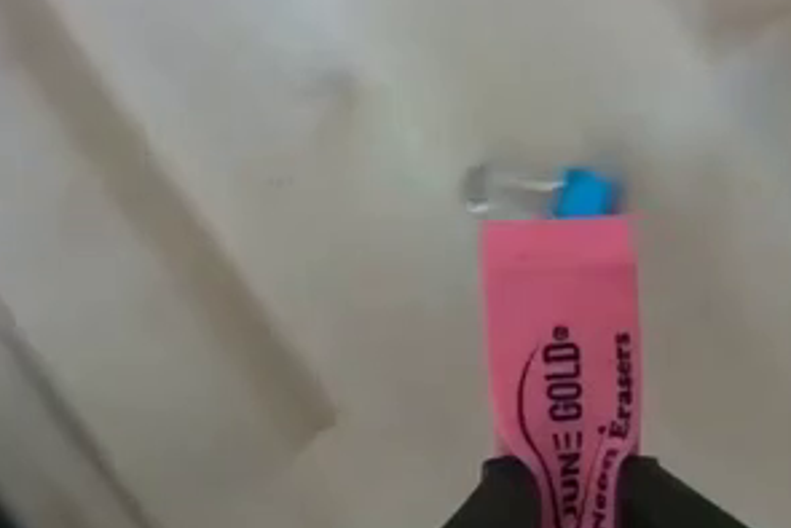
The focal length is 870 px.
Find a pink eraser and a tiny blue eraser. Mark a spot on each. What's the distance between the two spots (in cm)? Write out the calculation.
Pink eraser: pixel (556, 261), depth: about 11.2 cm
Tiny blue eraser: pixel (580, 186), depth: about 14.7 cm
Gap in the image plane: about 1.7 cm
Depth gap = 14.7 - 11.2 = 3.5 cm
Total distance = sqrt(gap in the image plane^2 + depth gap^2) = sqrt(1.7^2 + 3.5^2) = 3.9 cm
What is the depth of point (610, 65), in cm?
14.9
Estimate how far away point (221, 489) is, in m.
0.171
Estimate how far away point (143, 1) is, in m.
0.159
